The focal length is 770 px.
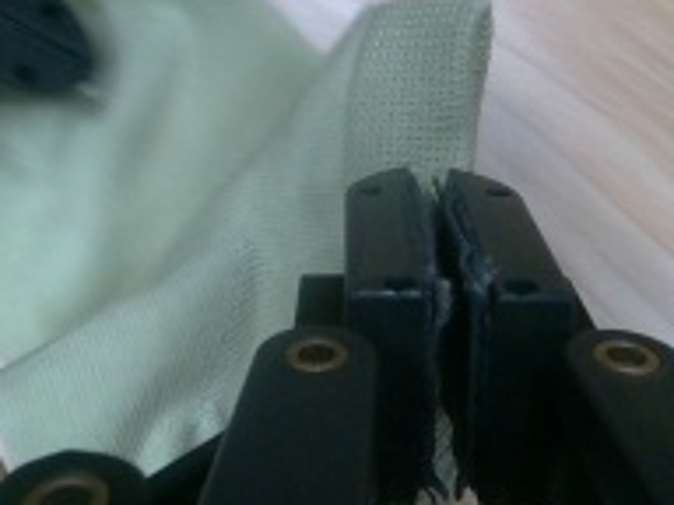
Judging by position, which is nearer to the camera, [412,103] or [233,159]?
[412,103]

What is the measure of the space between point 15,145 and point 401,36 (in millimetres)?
81

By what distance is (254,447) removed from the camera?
6.1 cm

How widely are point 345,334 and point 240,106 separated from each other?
81 mm

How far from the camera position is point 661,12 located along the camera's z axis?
0.152 meters

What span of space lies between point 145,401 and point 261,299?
2.3cm

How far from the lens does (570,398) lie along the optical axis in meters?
0.071

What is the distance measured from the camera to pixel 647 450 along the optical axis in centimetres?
6.0

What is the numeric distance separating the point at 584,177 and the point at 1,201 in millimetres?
109

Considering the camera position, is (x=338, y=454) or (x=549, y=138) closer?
(x=338, y=454)

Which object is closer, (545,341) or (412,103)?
(545,341)

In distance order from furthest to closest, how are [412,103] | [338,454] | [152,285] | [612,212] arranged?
[612,212] → [152,285] → [412,103] → [338,454]

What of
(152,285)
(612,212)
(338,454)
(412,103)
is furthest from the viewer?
(612,212)

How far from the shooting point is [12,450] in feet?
0.390

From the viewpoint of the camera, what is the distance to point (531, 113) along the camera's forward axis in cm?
14.7

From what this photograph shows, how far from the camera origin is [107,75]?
14.4cm

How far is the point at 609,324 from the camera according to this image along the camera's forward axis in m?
0.141

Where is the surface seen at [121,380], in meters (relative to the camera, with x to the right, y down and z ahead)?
(-0.032, 0.019, 0.117)

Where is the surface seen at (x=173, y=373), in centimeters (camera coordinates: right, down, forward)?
(-2.5, 1.9, 12.0)

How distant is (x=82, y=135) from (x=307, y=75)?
0.044 metres

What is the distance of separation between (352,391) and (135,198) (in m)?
0.086

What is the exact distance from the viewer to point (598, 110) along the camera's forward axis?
0.148 m

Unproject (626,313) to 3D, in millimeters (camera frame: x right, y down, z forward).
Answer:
(54, 11, 141)
